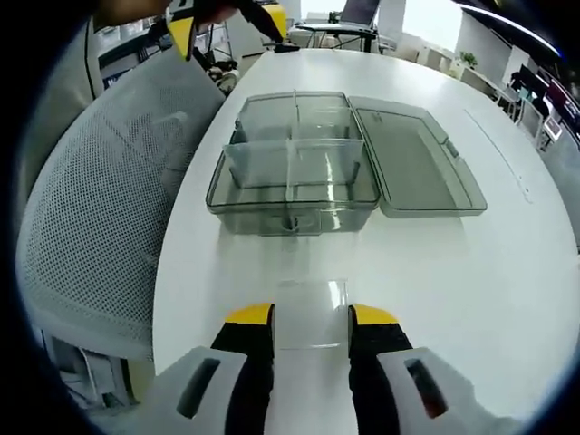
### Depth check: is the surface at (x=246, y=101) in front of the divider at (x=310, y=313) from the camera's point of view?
no

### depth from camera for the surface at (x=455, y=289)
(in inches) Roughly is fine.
Around 5 in.

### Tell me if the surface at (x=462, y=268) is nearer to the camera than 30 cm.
yes

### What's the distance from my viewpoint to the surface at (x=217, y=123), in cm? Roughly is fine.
About 25 cm from the camera.

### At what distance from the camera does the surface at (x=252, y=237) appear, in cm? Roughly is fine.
Estimated at 16 cm.

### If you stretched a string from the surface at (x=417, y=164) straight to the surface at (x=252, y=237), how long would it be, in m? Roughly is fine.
Around 0.18 m, point to point.

